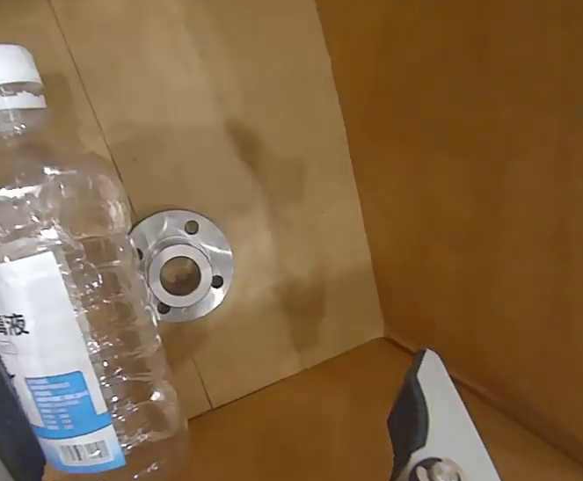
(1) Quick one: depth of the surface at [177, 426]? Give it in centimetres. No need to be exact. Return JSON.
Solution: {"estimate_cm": 18}
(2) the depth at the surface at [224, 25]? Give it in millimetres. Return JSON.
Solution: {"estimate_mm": 202}
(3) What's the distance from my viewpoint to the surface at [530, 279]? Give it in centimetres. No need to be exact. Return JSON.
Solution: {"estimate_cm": 16}
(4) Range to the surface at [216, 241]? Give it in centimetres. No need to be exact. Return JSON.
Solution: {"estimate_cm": 21}
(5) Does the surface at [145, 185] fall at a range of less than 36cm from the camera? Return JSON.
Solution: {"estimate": true}
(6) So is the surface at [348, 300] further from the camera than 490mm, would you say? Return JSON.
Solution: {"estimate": false}
